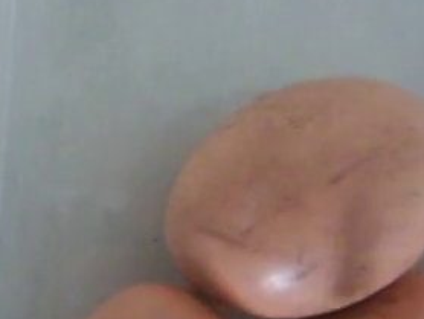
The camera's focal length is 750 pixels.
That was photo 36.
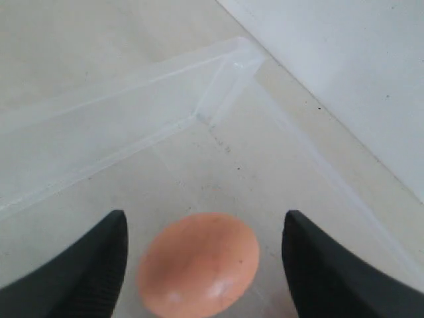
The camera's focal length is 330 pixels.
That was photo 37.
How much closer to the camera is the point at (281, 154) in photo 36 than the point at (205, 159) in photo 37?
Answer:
0.097 meters.
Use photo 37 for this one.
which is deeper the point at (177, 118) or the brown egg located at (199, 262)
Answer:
The point at (177, 118).
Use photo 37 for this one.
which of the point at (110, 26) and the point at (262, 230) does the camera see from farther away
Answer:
The point at (110, 26).
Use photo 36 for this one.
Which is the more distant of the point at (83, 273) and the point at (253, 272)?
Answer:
The point at (83, 273).
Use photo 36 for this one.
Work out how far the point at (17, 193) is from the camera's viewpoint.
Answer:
About 0.159 meters.
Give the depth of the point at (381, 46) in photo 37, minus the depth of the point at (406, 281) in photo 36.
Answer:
0.100 meters.
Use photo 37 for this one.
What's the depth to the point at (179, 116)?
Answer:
About 0.236 meters.
